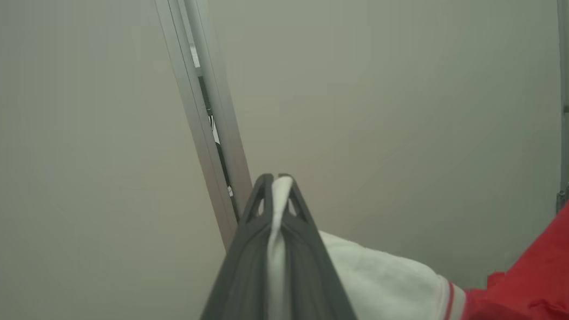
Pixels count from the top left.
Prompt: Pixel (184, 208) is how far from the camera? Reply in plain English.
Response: The distance from the camera to pixel (184, 208) is 410mm.

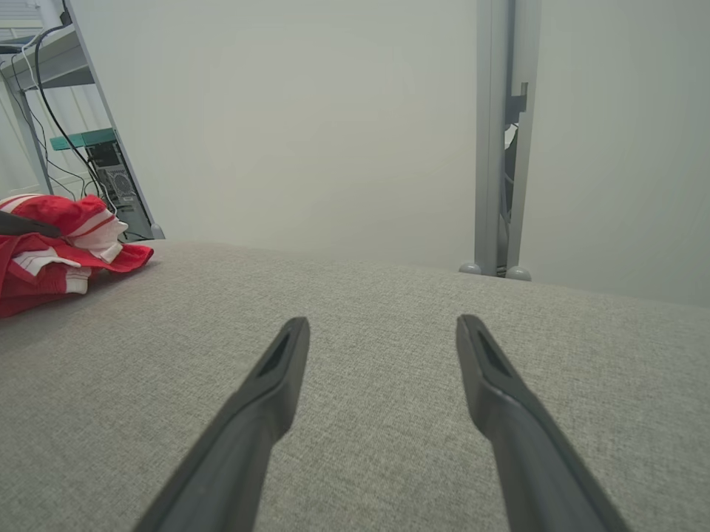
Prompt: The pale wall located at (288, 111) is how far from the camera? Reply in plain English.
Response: The distance from the camera to the pale wall located at (288, 111) is 689mm.

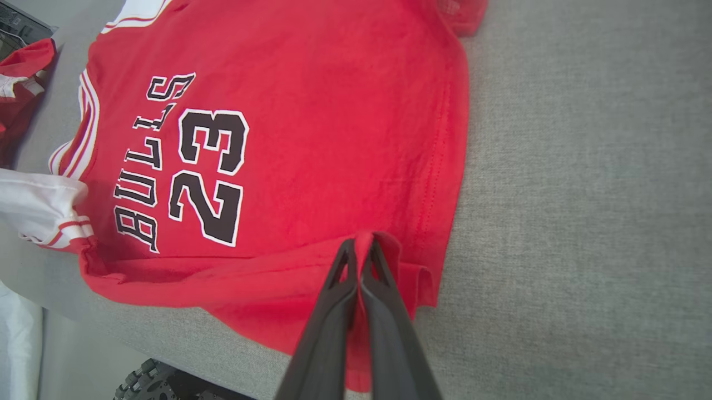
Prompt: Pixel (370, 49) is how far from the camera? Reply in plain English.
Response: The distance from the camera to pixel (370, 49) is 145mm.

